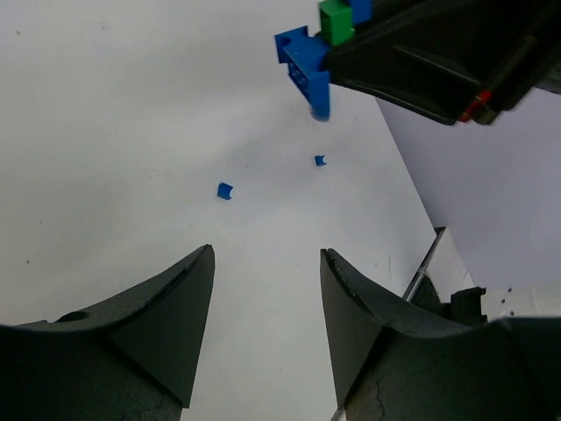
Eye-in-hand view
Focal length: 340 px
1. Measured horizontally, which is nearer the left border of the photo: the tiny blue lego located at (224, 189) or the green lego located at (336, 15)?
the tiny blue lego
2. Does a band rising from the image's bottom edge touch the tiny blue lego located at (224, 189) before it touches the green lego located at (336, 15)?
yes
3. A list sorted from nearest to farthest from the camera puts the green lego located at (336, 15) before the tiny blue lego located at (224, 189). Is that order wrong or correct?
correct
